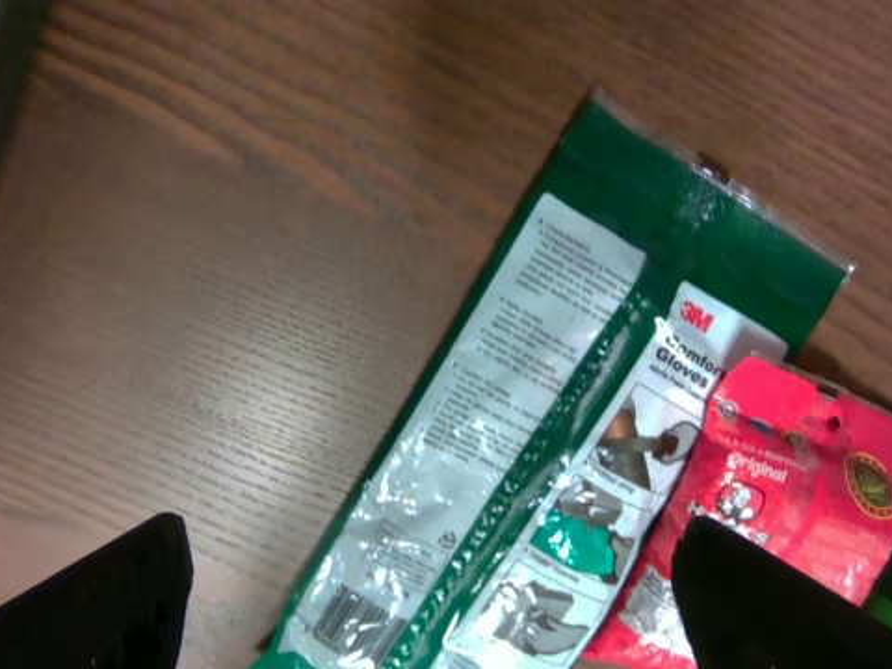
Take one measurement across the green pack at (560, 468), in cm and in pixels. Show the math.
Physical size ≈ 11.8 cm
Edges: (422, 377), (645, 525)
Size in pixels = √((645 − 422)² + (525 − 377)²) = 268 px
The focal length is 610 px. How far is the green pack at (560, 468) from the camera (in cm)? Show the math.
Distance = focal length × physical size ÷ size in pixels = 610 × 11.8 ÷ 268 = 26.9 cm
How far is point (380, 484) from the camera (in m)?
0.272
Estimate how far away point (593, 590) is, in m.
0.273
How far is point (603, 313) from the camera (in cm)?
25.3
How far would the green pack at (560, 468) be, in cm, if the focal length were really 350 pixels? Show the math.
Distance = focal length × physical size ÷ size in pixels = 350 × 11.8 ÷ 268 = 15.4 cm
